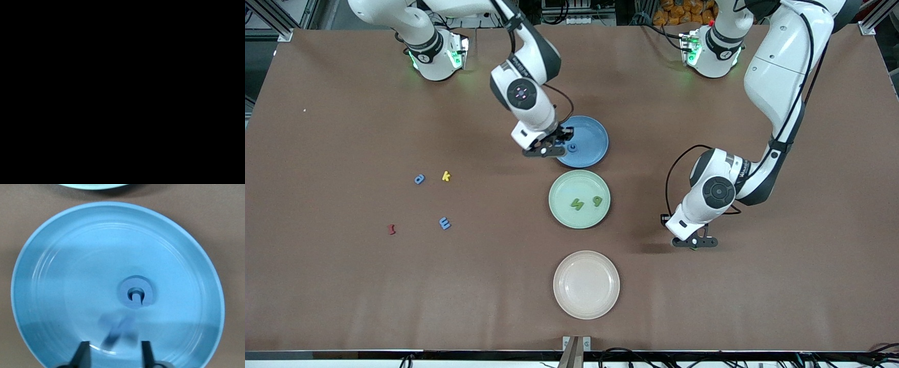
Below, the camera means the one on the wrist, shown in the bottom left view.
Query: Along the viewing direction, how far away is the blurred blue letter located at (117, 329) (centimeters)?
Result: 21.5 centimeters
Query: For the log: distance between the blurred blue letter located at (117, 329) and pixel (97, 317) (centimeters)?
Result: 2.6 centimeters
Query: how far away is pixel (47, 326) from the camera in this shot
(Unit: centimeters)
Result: 21.5 centimeters
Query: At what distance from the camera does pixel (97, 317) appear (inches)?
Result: 8.5 inches
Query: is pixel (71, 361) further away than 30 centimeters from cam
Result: no
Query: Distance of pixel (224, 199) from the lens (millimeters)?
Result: 169 millimeters
